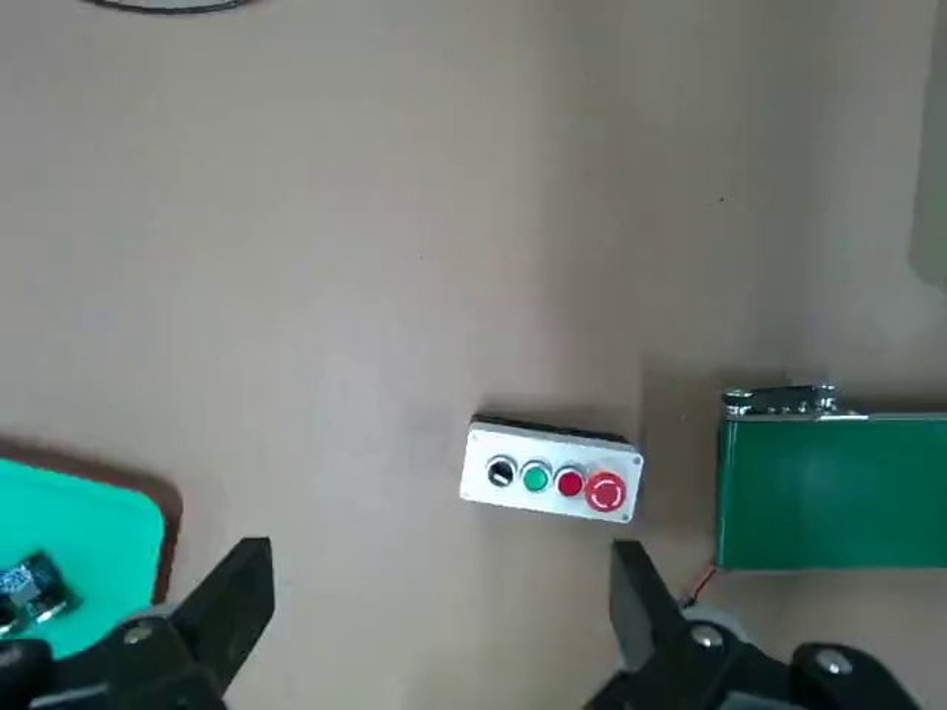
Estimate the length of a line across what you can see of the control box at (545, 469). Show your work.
Real size: about 16.8 cm
Edge pixels: (465, 458), (638, 482)
Size in the image = sqrt((638 - 465)^2 + (482 - 458)^2) = 175 px
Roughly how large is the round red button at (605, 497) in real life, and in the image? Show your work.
Real size: about 3.6 cm
Edge pixels: (605, 472), (605, 511)
Size in the image = 511 - 472 = 39 px
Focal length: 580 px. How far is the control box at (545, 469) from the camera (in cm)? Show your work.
Depth = focal length * real size / size in the image = 580 * 16.8 / 175 = 55.7 cm
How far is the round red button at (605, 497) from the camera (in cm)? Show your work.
Depth = focal length * real size / size in the image = 580 * 3.6 / 39 = 53.5 cm
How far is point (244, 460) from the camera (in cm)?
62.5
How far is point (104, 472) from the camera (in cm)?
62.8
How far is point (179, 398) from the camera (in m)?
0.62
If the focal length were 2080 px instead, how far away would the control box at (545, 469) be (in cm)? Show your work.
Depth = focal length * real size / size in the image = 2080 * 16.8 / 175 = 199.7 cm
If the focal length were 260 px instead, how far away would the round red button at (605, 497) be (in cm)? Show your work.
Depth = focal length * real size / size in the image = 260 * 3.6 / 39 = 24.0 cm
